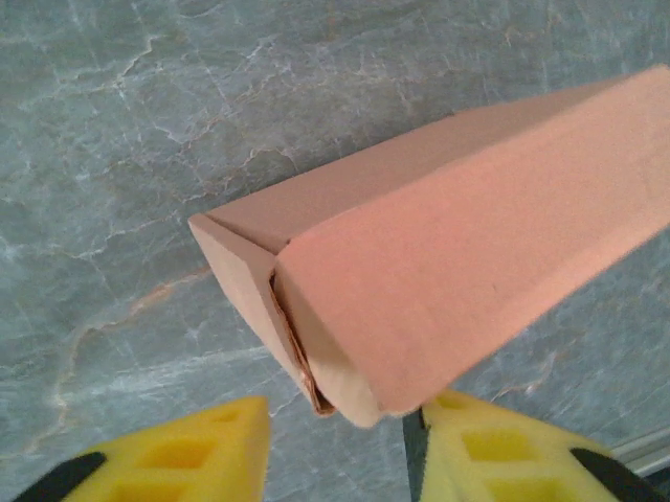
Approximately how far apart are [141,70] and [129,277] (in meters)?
0.086

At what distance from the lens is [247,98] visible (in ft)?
0.598

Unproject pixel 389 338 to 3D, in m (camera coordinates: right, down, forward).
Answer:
(0.011, 0.016, 0.074)

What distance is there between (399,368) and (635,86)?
123 millimetres

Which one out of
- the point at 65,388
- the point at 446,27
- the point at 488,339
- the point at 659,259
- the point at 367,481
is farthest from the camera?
the point at 659,259

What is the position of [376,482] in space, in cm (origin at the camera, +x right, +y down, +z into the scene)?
(2.8, 14.1, 25.1)

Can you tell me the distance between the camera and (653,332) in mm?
333

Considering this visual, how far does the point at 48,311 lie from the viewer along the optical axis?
0.551 ft

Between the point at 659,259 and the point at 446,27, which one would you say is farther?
the point at 659,259

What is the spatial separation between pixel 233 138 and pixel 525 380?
0.813 ft

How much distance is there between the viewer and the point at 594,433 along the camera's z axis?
1.070 feet

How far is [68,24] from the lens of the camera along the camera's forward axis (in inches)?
6.03

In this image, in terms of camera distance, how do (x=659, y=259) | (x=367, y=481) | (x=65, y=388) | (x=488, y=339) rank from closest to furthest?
(x=488, y=339)
(x=65, y=388)
(x=367, y=481)
(x=659, y=259)

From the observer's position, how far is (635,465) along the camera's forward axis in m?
0.360

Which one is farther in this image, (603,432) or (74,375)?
(603,432)

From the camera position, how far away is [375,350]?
0.238 feet

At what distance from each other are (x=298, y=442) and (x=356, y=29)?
0.215 m

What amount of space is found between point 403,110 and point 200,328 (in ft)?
0.488

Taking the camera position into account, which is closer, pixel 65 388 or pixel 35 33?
pixel 35 33

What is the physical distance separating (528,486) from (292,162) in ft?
0.540

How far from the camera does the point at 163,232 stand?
17.9cm

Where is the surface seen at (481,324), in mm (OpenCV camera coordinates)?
(30, 15, 82)

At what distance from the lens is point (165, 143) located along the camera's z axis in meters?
0.173
